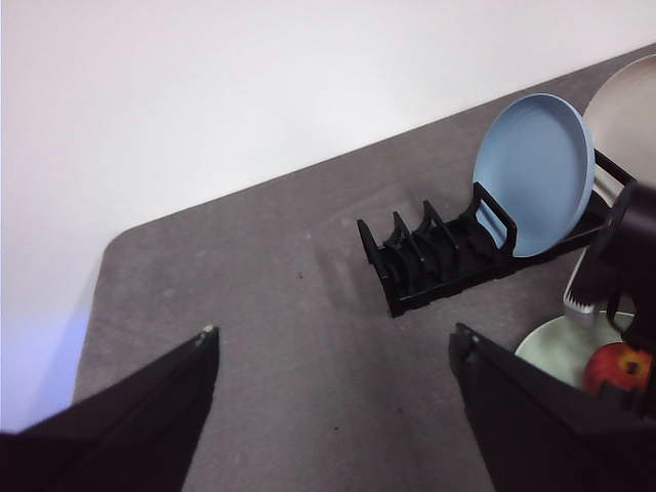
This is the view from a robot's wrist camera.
Operator: how far to the apple from the fingertips
[cm]
Robot: 42
